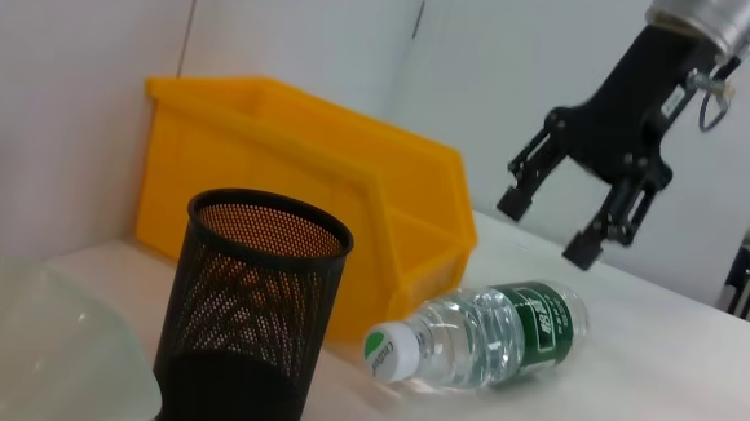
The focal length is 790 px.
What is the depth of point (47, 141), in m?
0.465
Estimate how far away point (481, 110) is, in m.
0.886
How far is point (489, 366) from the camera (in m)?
0.477
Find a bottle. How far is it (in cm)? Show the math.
Pixel: (502, 333)
Endpoints: (470, 289), (481, 387)
Size in pixels = sqrt((481 - 470)^2 + (387 - 289)^2) = 99 px
Physical size ≈ 5.9 cm
Distance = focal length * physical size / size in pixels = 790 * 5.9 / 99 = 47.1 cm
